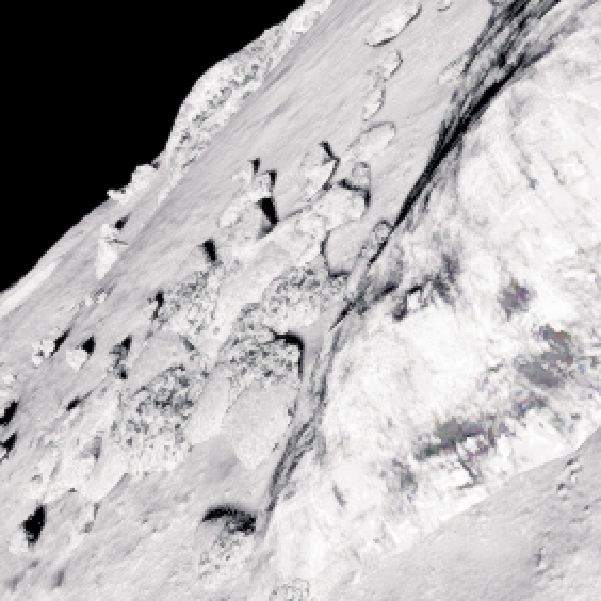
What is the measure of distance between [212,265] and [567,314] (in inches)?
316

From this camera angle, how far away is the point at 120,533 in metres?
9.84

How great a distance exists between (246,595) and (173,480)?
2.52m

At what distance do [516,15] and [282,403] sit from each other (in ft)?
17.3

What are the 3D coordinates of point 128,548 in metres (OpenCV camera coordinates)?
(-2.03, 2.92, 9.50)

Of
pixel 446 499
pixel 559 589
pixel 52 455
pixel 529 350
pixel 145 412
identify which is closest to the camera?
pixel 559 589

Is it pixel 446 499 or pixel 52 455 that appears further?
pixel 52 455

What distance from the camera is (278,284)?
32.2 ft

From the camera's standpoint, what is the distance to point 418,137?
9.79 metres

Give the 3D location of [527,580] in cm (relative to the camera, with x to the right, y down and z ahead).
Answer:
(169, 199, 529)

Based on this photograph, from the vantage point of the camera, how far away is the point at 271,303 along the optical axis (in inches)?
383

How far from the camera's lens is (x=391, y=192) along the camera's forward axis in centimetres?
953

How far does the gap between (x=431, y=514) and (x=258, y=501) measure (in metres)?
2.50

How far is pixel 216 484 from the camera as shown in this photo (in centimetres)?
886

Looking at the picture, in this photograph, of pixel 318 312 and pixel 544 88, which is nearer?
pixel 544 88

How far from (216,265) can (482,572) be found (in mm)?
7068

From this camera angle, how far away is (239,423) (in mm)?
8723

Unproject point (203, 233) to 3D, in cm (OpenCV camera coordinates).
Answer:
(-194, -148, 1436)

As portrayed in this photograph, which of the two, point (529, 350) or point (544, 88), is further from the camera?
point (529, 350)

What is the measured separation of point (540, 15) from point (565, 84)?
1579 millimetres

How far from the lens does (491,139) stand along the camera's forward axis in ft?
18.4

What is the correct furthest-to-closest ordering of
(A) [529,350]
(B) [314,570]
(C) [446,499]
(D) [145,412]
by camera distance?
(D) [145,412], (B) [314,570], (C) [446,499], (A) [529,350]

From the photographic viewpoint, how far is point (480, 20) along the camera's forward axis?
1031 cm
